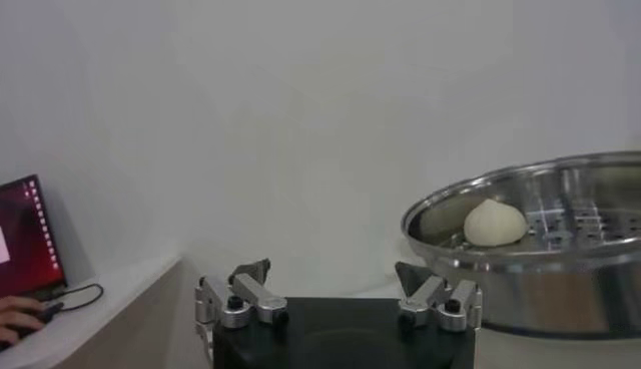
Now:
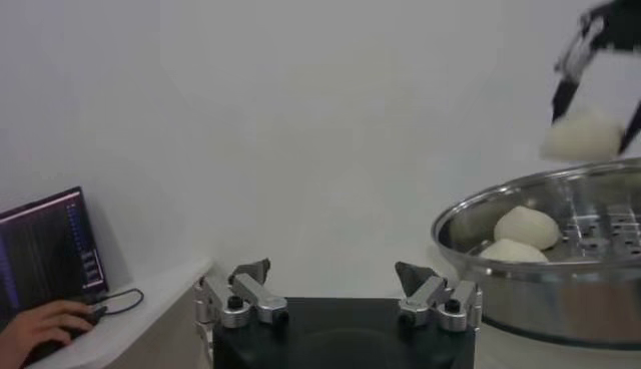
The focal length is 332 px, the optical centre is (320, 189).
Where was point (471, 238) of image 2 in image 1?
[441, 231]
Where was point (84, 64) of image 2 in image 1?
[40, 43]
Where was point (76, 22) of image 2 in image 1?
out of view
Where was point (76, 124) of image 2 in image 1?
[32, 108]
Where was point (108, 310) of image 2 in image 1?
[64, 306]
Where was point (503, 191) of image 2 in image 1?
[474, 184]
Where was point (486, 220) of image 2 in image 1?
[456, 213]
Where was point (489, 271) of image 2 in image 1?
[456, 263]
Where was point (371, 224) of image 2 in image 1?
[344, 217]
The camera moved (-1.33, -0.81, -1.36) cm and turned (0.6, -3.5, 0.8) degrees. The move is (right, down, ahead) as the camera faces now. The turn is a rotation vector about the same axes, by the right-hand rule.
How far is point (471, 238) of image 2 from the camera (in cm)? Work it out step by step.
Match in image 1: (441, 231)
Lens distortion: small
Without the rotation = (441, 231) rotated by (-0.6, 3.5, -0.8) degrees = (465, 234)
Disparity in x = 465 - 471 = -6 px, too small to triangulate
Estimated depth ≈ 48.1 cm
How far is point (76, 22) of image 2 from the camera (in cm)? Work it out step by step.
Match in image 1: out of view, so can't triangulate
Estimated depth ≈ 69.9 cm
